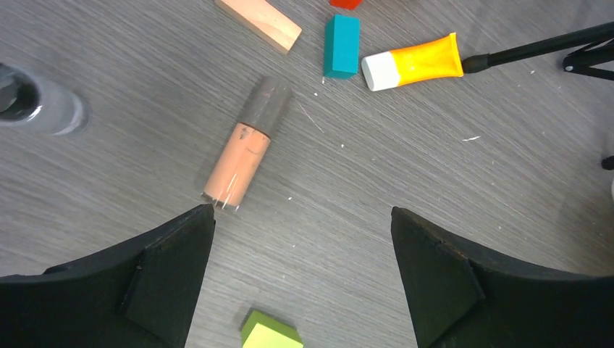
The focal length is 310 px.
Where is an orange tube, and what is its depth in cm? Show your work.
Location: (413, 61)
Edges: (408, 47), (414, 82)
Size in pixels = √((414 - 408)² + (82 - 47)²) = 36 px
Actual size ≈ 3.4 cm
Distance from the camera = focal length · actual size / size in pixels = 310 · 3.4 / 36 = 29.3 cm
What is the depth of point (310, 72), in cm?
29.6
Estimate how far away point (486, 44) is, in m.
0.355
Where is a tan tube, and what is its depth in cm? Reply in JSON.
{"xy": [242, 148], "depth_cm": 25.2}
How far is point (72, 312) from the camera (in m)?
0.060
